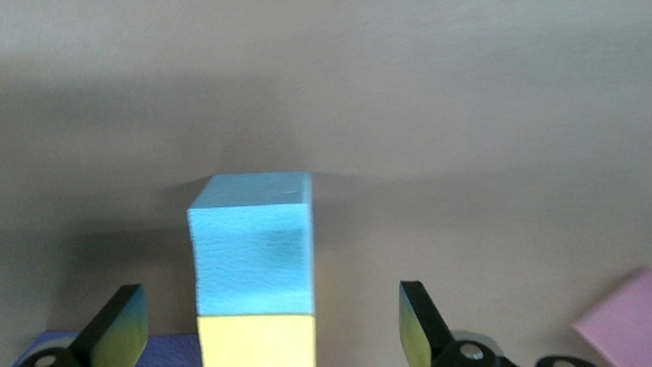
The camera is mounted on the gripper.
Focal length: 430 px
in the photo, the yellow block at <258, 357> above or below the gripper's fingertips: Below.
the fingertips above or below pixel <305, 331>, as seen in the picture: Above.
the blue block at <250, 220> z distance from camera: 8.3 in.
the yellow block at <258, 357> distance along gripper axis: 2.1 in.
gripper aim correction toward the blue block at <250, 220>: Left 0.5 in, then up 0.5 in.
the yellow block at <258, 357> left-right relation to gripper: Left.
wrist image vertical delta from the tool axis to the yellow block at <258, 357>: Down 2.5 in.
